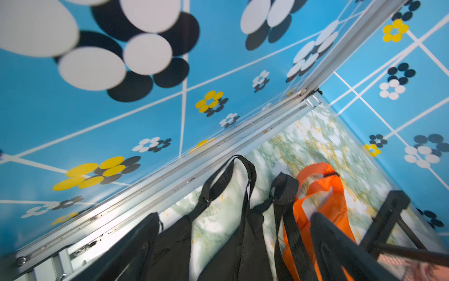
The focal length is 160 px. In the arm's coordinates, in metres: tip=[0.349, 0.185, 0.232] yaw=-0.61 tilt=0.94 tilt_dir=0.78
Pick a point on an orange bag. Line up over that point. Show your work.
Orange bag: pixel (334, 210)
Spot straight below the gripper: (203, 215)
Gap right in the picture: about 0.257 m
Gap up in the picture: about 0.008 m
Picture right, in the arm's axes = (cos(yaw), sin(yaw)) = (cos(-0.61), sin(-0.61)) = (0.820, -0.573)
Picture up, in the arm's axes = (-sin(yaw), cos(yaw)) = (0.573, 0.820)
Move = gap right * picture right + gap up * picture up = 0.257 * (0.820, -0.573) + 0.008 * (0.573, 0.820) = (0.215, -0.141) m
Goal = tip + move = (0.349, 0.185) + (0.215, -0.141) = (0.564, 0.044) m
Length of the move = sqrt(0.215^2 + (-0.141)^2) = 0.257 m
Lined up before moving (within 0.02 m)? 0.257 >= 0.02, so no
